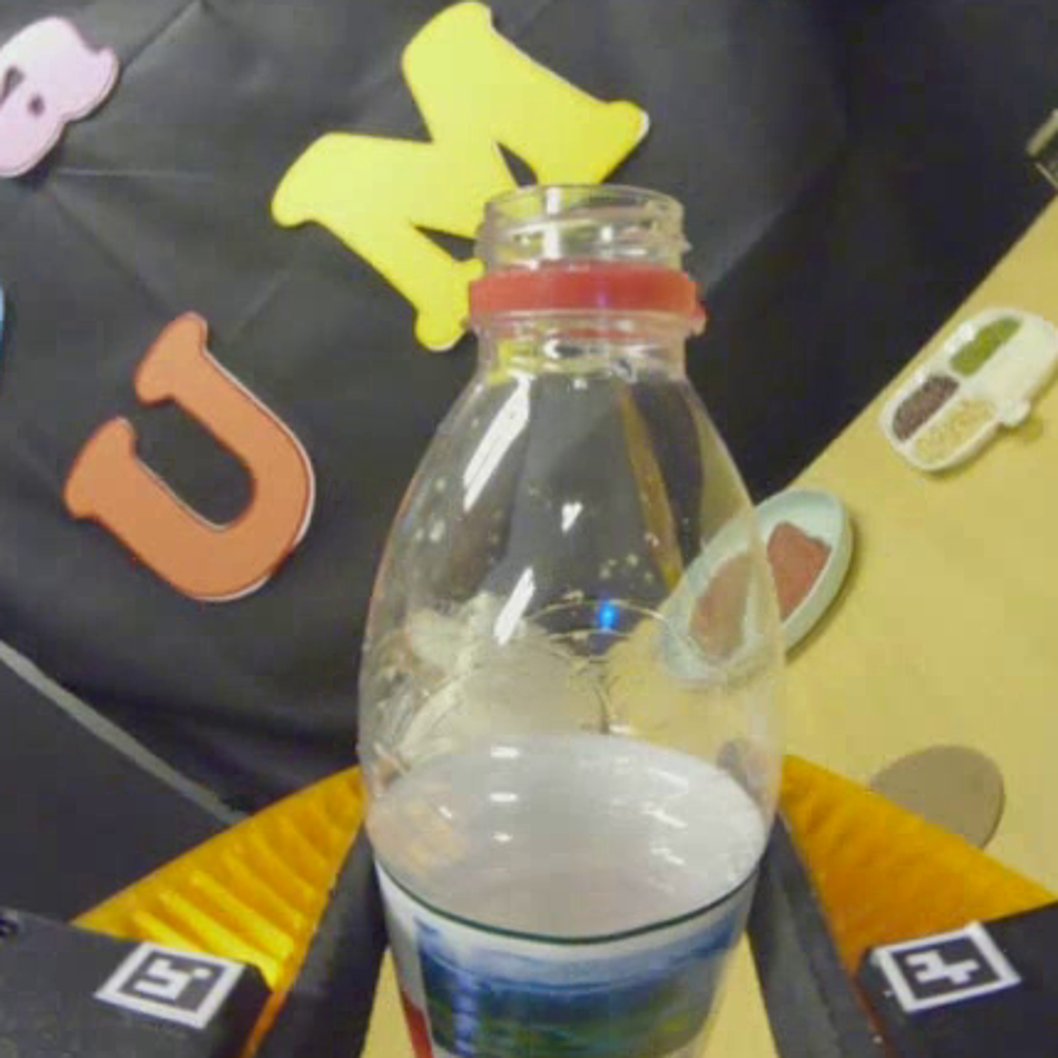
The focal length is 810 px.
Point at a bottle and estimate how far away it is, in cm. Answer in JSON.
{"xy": [568, 694], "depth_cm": 9.0}
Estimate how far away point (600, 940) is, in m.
0.083
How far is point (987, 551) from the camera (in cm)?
46.7
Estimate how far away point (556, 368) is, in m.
0.098
